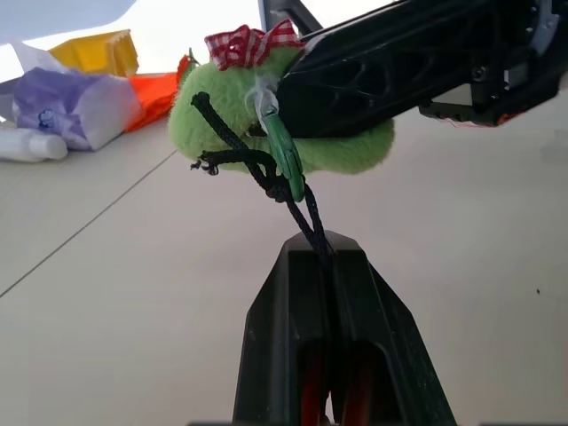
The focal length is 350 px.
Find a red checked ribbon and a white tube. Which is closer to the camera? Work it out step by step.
Red checked ribbon: at (243, 48), depth: about 9.2 cm
White tube: at (28, 145), depth: about 40.3 cm
Compare the depths: 9.2 < 40.3
Closer to the camera: red checked ribbon
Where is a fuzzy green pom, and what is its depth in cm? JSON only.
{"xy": [356, 154], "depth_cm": 10.7}
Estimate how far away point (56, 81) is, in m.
0.42
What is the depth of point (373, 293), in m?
0.07
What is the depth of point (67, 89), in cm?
41.2
